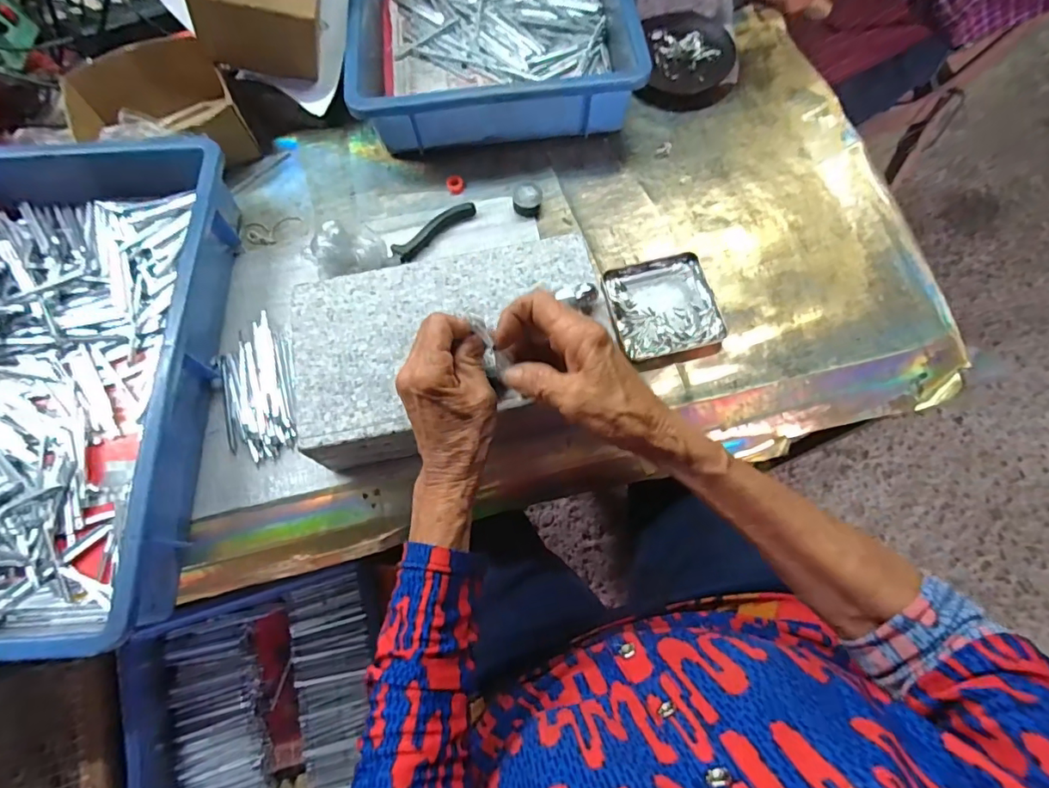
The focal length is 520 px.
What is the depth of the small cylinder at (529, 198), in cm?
52.8
